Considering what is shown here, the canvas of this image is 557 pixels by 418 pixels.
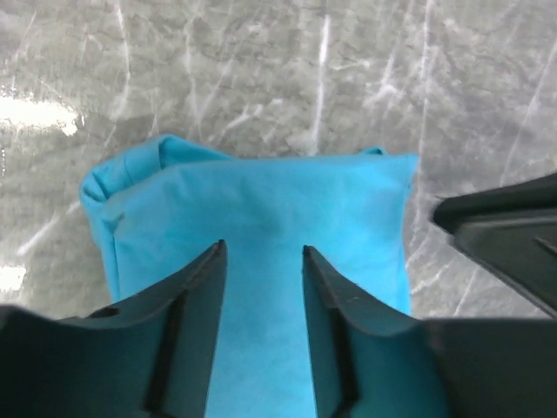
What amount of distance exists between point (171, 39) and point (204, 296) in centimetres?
14.7

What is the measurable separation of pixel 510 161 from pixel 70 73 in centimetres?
39.8

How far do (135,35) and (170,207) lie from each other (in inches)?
3.58

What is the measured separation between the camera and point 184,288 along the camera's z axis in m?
0.09

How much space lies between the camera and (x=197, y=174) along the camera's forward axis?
179mm

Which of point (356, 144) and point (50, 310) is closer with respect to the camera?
point (50, 310)

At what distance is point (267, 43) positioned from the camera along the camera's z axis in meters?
0.21

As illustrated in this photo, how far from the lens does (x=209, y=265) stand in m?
0.12

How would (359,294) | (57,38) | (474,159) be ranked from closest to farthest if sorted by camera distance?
(359,294) < (57,38) < (474,159)

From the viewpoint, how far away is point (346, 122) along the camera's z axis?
24.7 cm

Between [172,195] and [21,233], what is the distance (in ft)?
0.25

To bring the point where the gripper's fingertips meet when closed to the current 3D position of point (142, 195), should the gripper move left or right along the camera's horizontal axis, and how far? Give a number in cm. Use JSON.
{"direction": "left", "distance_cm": 6.2}

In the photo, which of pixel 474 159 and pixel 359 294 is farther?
pixel 474 159

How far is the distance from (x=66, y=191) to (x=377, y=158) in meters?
0.18

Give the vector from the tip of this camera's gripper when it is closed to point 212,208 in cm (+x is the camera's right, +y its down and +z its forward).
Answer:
(-2.9, -1.9, 3.8)

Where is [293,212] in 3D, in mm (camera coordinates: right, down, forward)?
(10, 1, 208)

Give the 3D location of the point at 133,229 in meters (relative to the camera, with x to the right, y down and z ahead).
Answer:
(-0.073, 0.009, 0.173)

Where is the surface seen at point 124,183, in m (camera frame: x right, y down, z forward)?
(-0.079, -0.014, 0.176)

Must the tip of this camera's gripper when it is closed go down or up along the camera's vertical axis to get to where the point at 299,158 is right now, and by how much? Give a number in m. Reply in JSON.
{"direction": "up", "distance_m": 0.049}

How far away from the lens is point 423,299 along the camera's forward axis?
0.33 metres

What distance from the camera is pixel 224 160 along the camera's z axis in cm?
18.6

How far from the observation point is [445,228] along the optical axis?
17.1cm

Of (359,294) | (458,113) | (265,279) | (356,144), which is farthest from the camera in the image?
(458,113)

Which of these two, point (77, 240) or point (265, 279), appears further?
point (265, 279)

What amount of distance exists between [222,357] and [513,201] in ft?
0.59

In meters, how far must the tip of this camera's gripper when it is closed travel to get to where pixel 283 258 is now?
0.07

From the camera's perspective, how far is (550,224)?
13.9 cm
